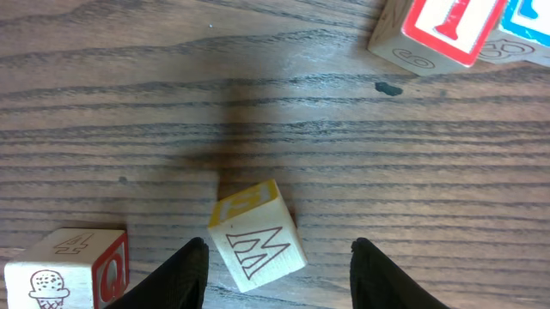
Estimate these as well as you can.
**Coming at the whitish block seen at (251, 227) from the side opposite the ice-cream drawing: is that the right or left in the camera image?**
right

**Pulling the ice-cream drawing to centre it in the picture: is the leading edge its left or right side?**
right

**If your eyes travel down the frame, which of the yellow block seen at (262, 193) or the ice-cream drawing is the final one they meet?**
the ice-cream drawing

